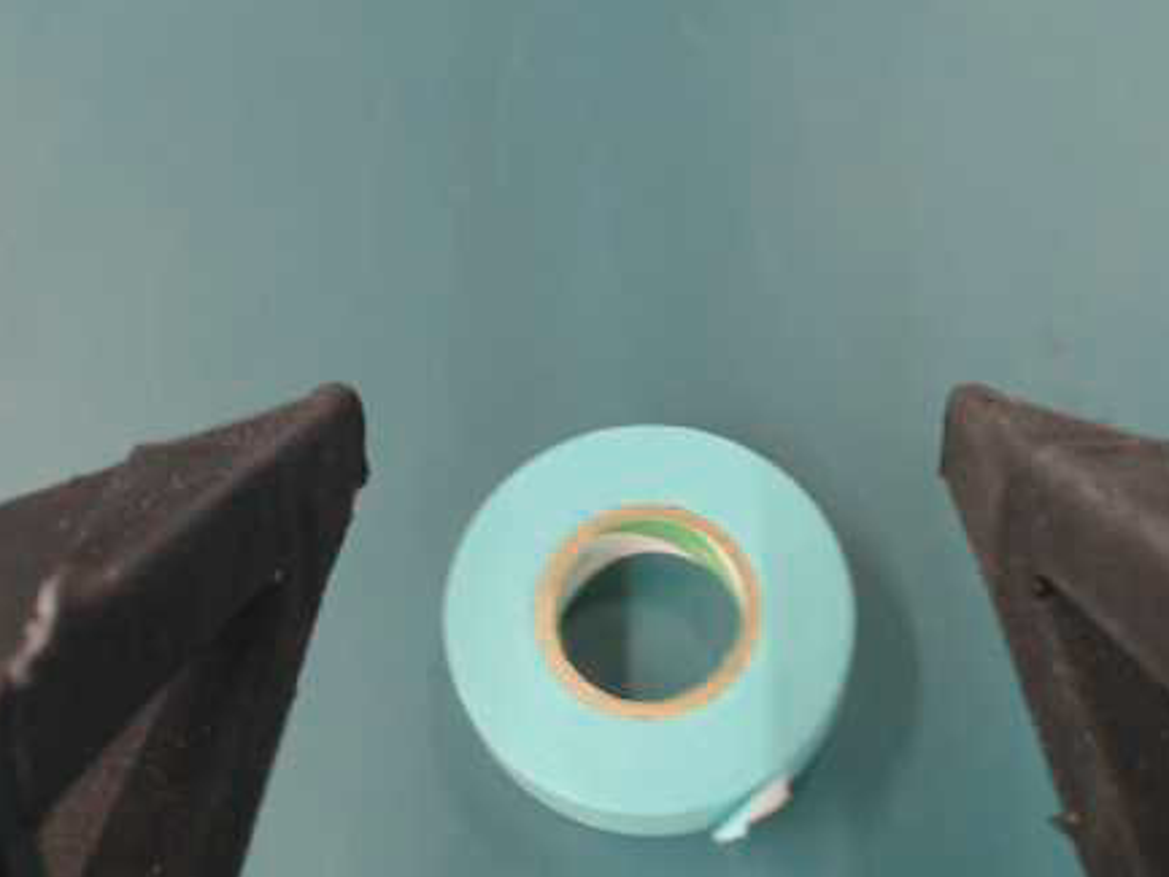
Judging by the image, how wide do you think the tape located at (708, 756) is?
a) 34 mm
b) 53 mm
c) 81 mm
b)
